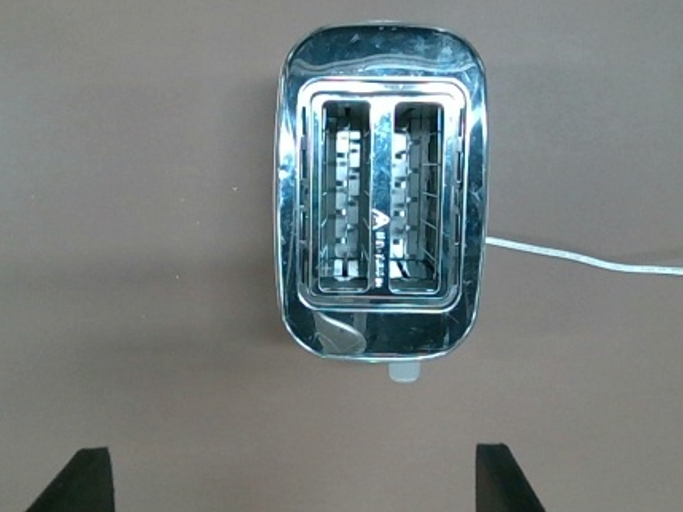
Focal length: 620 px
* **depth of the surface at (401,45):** 43 centimeters.
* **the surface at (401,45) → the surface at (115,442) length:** 51 centimeters.
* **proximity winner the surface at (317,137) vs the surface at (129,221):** The surface at (317,137).
